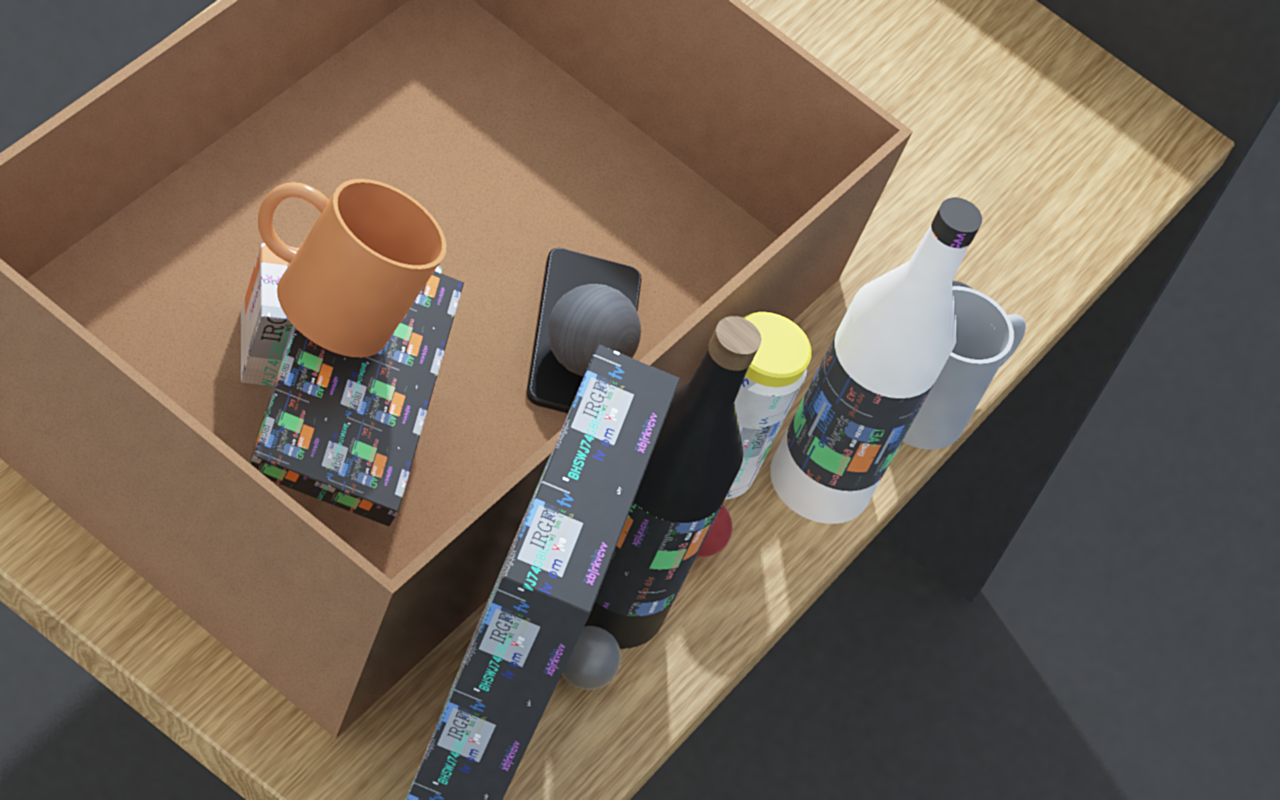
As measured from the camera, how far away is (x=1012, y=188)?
2.88 metres

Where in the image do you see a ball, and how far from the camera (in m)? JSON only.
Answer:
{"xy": [593, 659], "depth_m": 2.439}

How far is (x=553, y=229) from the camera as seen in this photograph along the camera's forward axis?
2.71 meters

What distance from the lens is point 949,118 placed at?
114.31 inches

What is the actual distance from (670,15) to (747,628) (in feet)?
1.57

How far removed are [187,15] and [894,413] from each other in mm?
1358

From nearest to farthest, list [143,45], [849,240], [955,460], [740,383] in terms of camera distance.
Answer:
[740,383], [849,240], [955,460], [143,45]

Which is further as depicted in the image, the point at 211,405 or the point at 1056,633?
the point at 1056,633

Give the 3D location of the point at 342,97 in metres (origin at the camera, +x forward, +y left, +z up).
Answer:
(2.734, 0.222, 0.226)

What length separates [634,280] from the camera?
8.831 feet

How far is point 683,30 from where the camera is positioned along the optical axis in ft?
8.90

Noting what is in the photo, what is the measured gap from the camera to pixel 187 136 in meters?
2.62

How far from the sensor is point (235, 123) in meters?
2.68

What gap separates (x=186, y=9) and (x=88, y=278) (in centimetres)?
114.1

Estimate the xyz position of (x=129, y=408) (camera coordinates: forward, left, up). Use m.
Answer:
(2.328, 0.325, -0.005)

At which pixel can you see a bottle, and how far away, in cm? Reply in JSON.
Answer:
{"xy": [678, 491], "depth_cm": 235.9}

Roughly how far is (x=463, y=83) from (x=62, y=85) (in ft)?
2.92

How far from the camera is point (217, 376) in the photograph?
254.2cm

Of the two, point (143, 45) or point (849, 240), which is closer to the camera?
point (849, 240)
